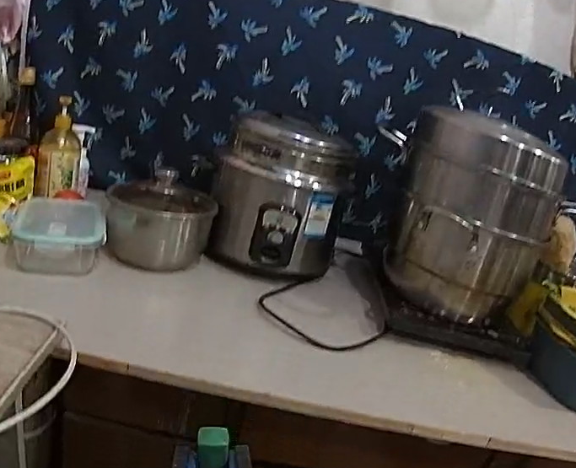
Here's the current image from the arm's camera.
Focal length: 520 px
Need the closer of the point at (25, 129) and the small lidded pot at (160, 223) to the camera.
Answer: Of the point at (25, 129) and the small lidded pot at (160, 223), the one in front from the camera's view is the small lidded pot at (160, 223).
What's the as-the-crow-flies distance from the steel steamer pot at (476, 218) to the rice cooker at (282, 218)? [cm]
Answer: The steel steamer pot at (476, 218) and the rice cooker at (282, 218) are 30.9 cm apart.
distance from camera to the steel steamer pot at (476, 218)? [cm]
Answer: By my estimate, the steel steamer pot at (476, 218) is 76.1 cm from the camera.
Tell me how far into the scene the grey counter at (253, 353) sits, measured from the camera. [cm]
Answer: Seen from the camera, the grey counter at (253, 353) lies at a depth of 66.3 cm.
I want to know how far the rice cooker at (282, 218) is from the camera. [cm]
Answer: The estimated depth of the rice cooker at (282, 218) from the camera is 84.6 cm.
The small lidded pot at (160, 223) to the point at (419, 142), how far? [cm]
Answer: The segment joining the small lidded pot at (160, 223) and the point at (419, 142) has a length of 43.6 cm.
